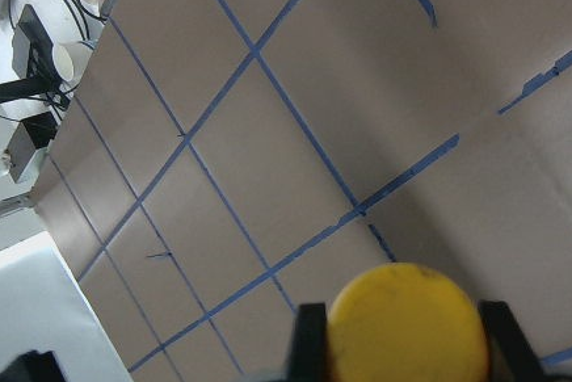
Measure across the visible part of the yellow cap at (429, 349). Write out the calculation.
Physical size ≈ 3.5 cm
Edges: (328, 349), (487, 349)
Size in the image = 487 − 328 = 159 px
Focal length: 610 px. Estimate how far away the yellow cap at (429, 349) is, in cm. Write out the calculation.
Depth = focal length × physical size ÷ size in the image = 610 × 3.5 ÷ 159 = 13.4 cm
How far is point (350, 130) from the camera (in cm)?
71.0
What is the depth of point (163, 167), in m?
1.009
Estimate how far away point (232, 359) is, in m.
1.068
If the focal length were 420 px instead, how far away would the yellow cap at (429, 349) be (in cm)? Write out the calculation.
Depth = focal length × physical size ÷ size in the image = 420 × 3.5 ÷ 159 = 9.2 cm
